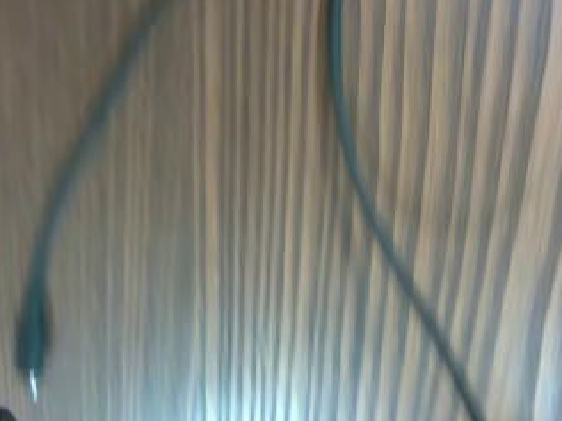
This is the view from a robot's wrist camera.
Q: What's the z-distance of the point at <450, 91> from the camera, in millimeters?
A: Somewhere near 188 mm.
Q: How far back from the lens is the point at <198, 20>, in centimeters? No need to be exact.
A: About 19 cm from the camera.
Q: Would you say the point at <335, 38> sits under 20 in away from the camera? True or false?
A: true
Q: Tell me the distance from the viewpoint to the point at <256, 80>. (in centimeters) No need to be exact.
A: Close to 19 cm.
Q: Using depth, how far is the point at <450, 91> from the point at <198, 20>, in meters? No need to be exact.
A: Around 0.09 m, point to point.
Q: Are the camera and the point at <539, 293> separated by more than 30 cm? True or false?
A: false
